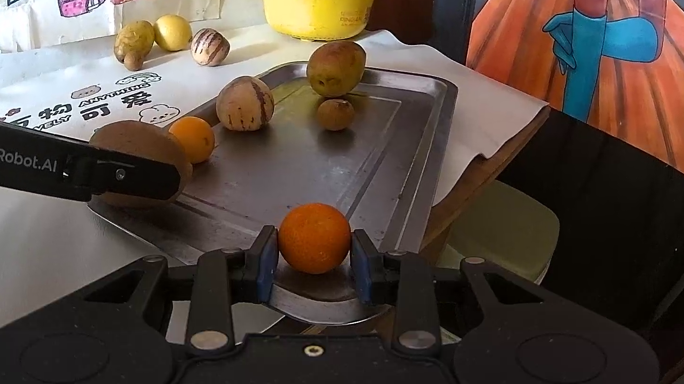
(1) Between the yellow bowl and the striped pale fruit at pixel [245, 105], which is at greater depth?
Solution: the yellow bowl
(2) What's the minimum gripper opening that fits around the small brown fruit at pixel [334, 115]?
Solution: 30 mm
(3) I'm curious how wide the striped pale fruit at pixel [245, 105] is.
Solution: 46 mm
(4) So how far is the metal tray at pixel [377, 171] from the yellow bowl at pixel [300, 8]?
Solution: 332 mm
